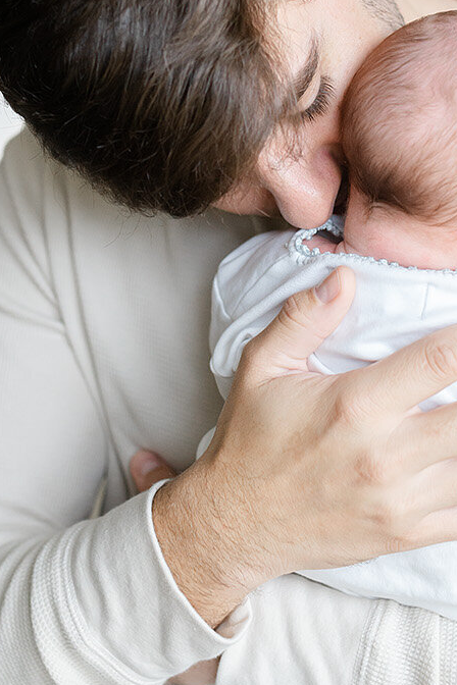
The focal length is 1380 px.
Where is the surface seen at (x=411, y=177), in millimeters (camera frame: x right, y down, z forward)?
(110, -99, 822)

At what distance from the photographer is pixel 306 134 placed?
85 centimetres

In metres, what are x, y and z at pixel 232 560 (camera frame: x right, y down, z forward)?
(0.00, 0.13, 0.82)

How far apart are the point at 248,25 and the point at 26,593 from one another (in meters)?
0.39

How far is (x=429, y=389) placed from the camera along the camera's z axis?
764 mm

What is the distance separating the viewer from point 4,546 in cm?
96

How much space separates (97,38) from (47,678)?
0.40 metres

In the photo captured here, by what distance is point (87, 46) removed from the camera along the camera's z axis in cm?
74

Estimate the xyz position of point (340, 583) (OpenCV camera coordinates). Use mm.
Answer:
(69, 147, 871)

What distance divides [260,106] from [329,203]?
117 millimetres

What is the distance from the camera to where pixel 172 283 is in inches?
39.7

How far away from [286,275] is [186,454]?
216 millimetres

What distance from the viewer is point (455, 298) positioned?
0.81 m

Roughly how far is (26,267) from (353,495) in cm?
36

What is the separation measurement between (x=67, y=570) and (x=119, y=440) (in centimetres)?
19

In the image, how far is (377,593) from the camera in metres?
0.86

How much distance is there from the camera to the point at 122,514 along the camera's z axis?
34.1 inches

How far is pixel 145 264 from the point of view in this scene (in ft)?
3.31
